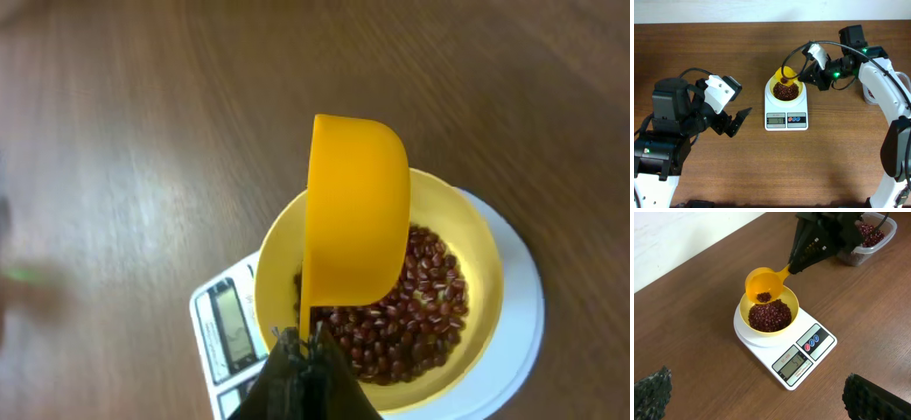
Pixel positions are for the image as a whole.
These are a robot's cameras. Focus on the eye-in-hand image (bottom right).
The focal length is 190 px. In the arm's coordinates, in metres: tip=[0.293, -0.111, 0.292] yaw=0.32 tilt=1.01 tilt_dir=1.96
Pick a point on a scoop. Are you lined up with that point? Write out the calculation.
Scoop: at (763, 284)
Where the gripper would land if lowered straight down: (776, 417)
Error right in the image ≈ -0.010 m
Error up in the image ≈ 0.194 m
Image right, in the arm's axes = (cos(yaw), sin(yaw)) = (cos(0.32), sin(0.32)) = (0.949, 0.315)
Image up, in the arm's axes = (-sin(yaw), cos(yaw)) = (-0.315, 0.949)
Move = error right × image right + error up × image up = -0.010 × (0.949, 0.315) + 0.194 × (-0.315, 0.949) = (-0.071, 0.181) m
Goal = tip + move = (0.293, -0.111) + (-0.071, 0.181) = (0.222, 0.070) m
Length of the move = √((-0.071)² + 0.181²) = 0.194 m
Lined up (within 0.02 m)? 0.194 ≥ 0.02, so no
